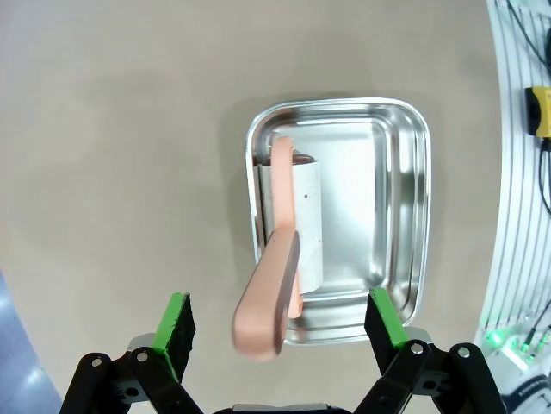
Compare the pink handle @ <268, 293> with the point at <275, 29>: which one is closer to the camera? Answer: The pink handle @ <268, 293> is closest.
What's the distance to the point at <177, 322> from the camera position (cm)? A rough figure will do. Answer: The camera is 12 centimetres from the point at <177, 322>.
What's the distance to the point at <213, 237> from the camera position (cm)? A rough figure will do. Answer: About 28 centimetres from the camera.
